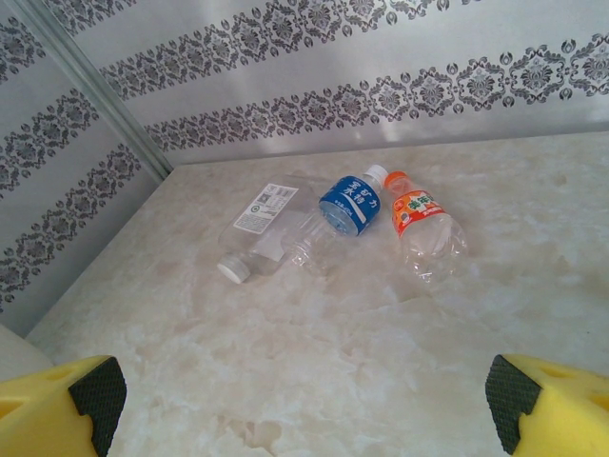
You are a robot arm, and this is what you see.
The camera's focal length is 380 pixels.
If a divider is placed between the orange-capped bottle at (425, 233) and the white-labelled bottle at (265, 228), on which side of it in the image does the white-labelled bottle at (265, 228) end up, right or left?
left
If every pixel's y is replaced by the image height minus y, which side of the white-labelled bottle at (265, 228) does the orange-capped bottle at (425, 233) land on, right or left?
right
